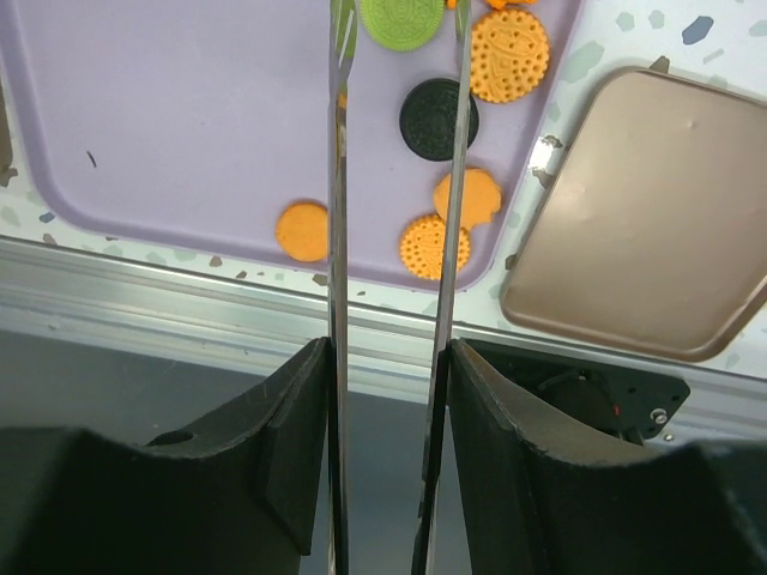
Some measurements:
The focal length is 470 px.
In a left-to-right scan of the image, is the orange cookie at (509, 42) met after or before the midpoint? after
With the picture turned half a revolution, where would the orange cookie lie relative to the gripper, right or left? left
